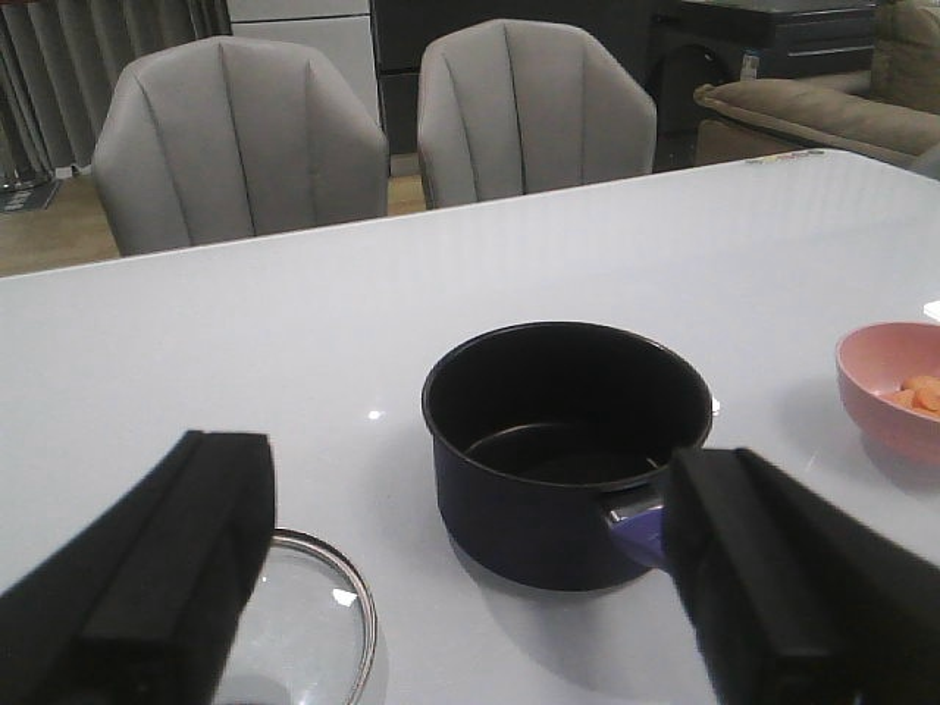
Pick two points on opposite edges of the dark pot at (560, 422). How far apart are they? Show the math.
Physical size ≈ 17.4 cm
Edge pixels: (567, 322), (567, 589)
Apparent size = 589 − 322 = 267 px
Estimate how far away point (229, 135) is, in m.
1.243
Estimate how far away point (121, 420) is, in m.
0.574
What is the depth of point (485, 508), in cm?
39.5
